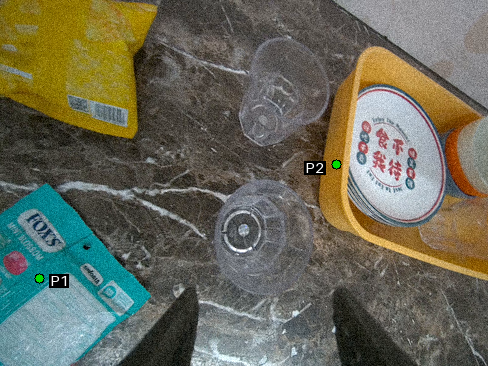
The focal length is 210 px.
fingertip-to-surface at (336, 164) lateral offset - 9 cm right.
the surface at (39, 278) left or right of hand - Left.
